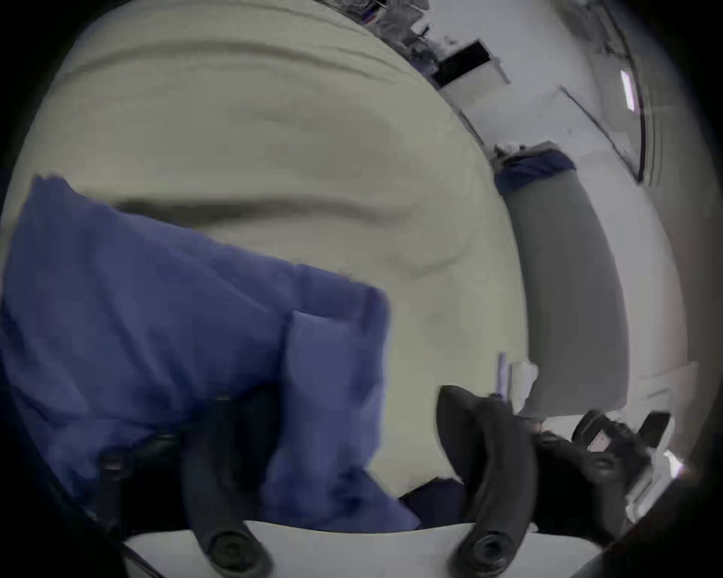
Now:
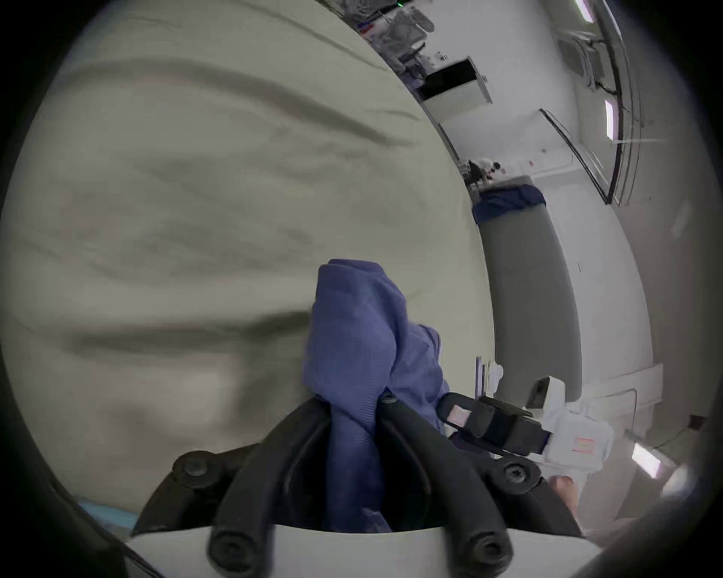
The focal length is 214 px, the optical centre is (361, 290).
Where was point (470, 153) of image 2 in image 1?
[495, 138]
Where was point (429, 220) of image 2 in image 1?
[398, 136]
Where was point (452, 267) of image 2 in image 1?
[451, 209]
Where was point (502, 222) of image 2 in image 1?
[530, 191]
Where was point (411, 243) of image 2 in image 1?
[331, 135]
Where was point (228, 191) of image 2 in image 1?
out of view
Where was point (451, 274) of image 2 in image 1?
[447, 216]
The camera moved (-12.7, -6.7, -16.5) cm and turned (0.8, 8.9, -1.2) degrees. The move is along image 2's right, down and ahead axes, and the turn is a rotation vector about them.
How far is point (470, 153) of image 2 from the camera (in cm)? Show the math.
Same point in image 1: (495, 138)
Lens distortion: too large to triangulate
Estimated depth ≈ 620.9 cm
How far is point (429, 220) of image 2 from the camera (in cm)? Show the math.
Same point in image 1: (398, 136)
Lens distortion: too large to triangulate
Estimated depth ≈ 42.2 cm
